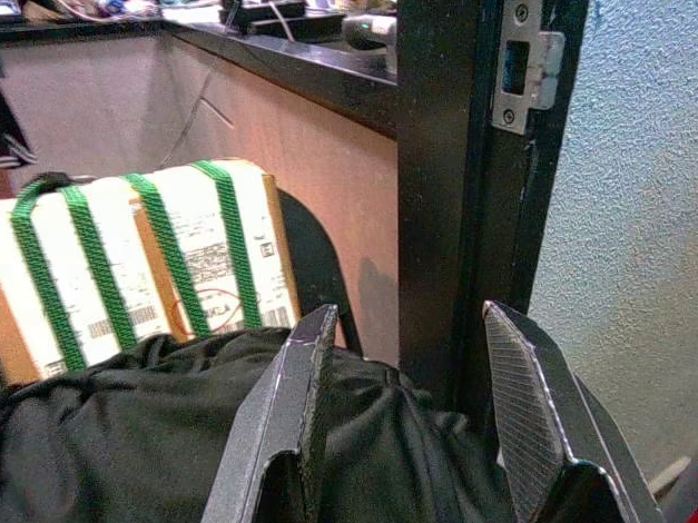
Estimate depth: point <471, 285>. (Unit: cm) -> 35.1 cm
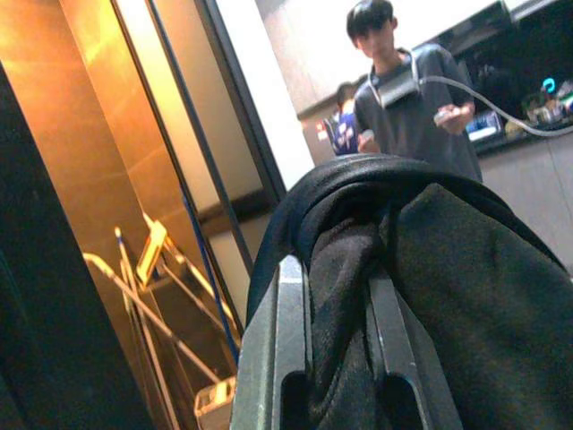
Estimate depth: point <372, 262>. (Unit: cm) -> 9.1 cm
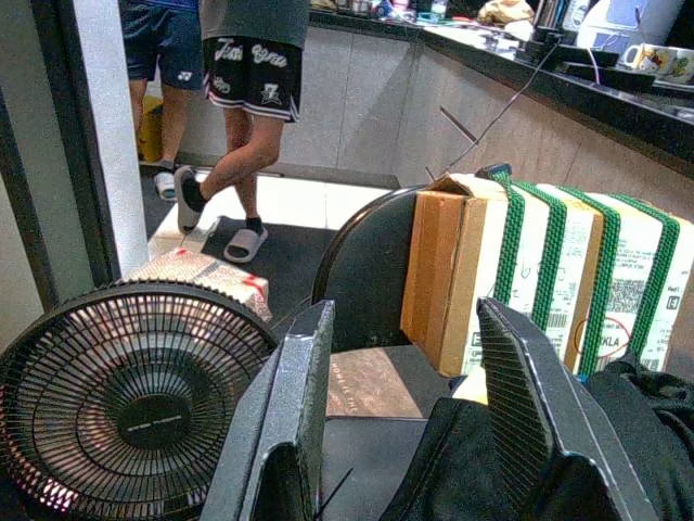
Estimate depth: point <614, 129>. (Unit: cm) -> 70.9 cm
